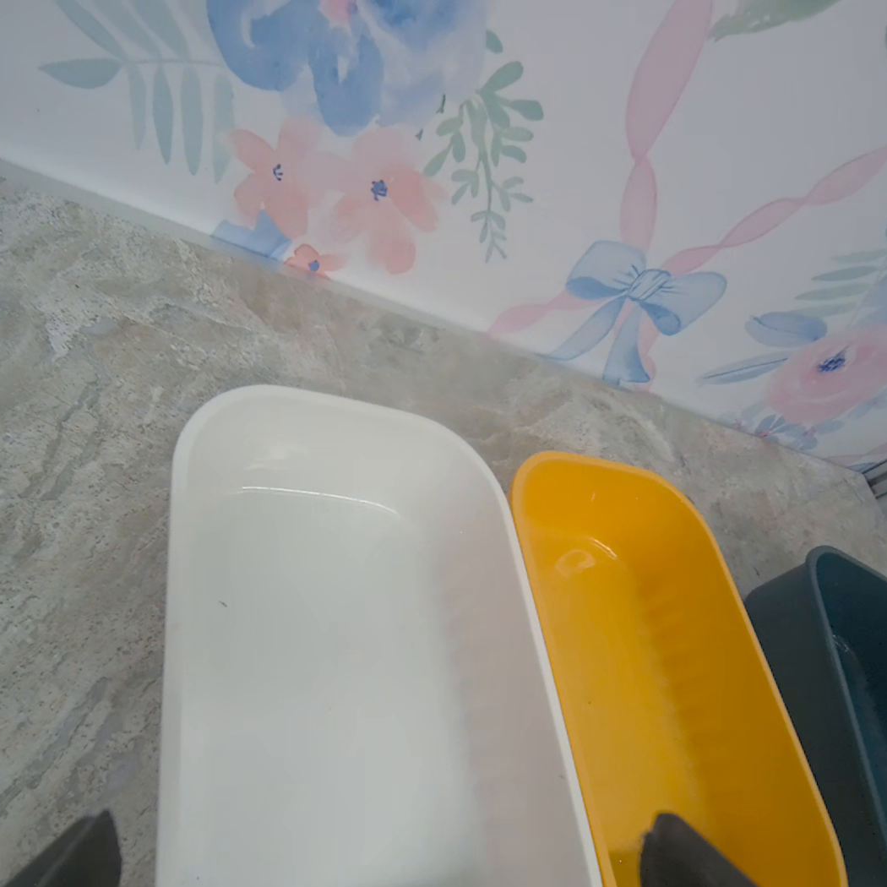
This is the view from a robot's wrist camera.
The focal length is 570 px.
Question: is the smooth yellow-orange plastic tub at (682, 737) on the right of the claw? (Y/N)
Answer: Y

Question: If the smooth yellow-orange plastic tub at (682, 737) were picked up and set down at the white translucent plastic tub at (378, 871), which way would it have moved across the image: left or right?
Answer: left

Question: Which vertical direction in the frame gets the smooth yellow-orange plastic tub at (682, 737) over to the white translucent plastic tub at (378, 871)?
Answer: down

